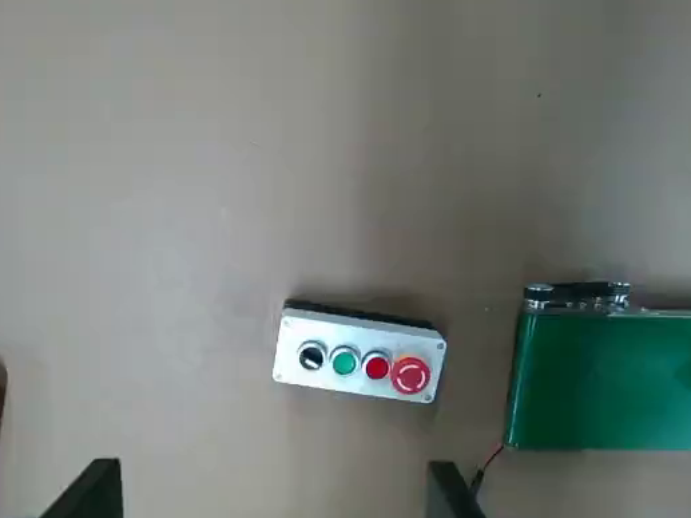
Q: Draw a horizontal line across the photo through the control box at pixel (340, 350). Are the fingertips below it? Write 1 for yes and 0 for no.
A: 1
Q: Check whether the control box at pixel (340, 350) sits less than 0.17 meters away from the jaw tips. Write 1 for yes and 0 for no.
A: 0
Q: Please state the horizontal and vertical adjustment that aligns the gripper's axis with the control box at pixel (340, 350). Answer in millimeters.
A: right: 37 millimeters and down: 45 millimeters
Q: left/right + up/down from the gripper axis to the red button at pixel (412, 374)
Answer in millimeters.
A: right: 107 millimeters and down: 66 millimeters
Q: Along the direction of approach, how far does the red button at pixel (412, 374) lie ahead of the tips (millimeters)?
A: 351 millimeters
